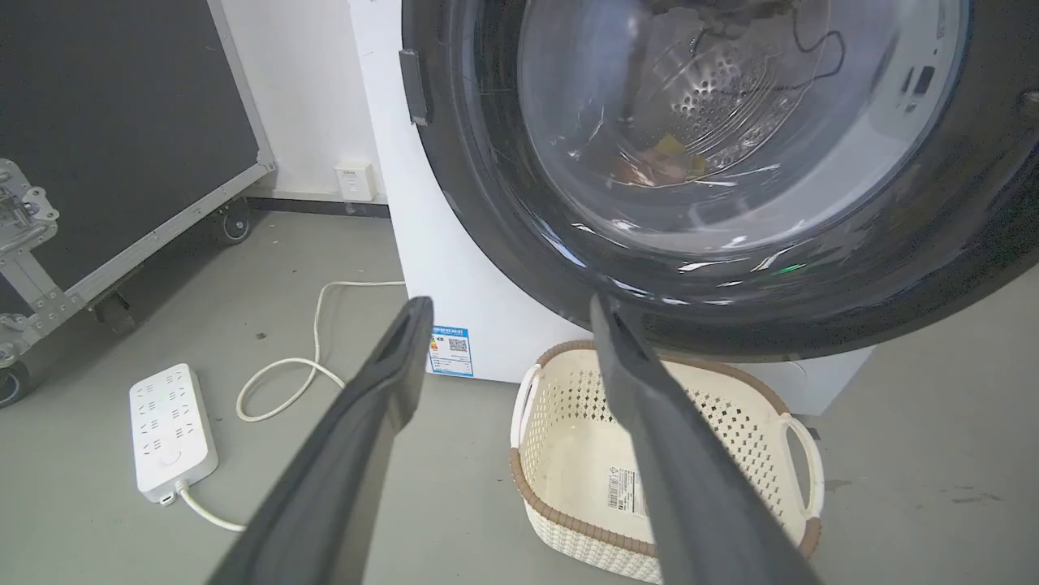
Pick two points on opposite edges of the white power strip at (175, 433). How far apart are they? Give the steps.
Physical size ≈ 11.2 cm
Opposite edges: (133, 444), (208, 426)
Apparent size = √((208 − 133)² + (444 − 426)²) = 77 px
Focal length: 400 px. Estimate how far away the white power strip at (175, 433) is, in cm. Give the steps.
Depth = focal length × physical size ÷ apparent size = 400 × 11.2 ÷ 77 = 58.2 cm
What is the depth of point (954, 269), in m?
0.316
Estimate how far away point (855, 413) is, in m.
0.615
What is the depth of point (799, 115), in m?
0.369
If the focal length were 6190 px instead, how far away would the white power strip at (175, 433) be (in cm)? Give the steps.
Depth = focal length × physical size ÷ apparent size = 6190 × 11.2 ÷ 77 = 900.4 cm
